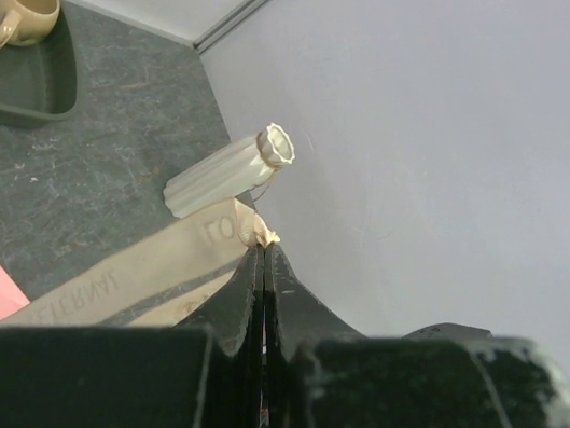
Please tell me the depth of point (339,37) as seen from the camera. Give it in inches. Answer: 35.3
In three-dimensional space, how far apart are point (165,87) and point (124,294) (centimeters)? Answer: 76.9
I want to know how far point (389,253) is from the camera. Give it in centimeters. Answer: 88.9
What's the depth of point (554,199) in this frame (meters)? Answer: 0.743
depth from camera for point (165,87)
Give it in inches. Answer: 34.1
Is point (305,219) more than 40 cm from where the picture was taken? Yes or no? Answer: Yes.
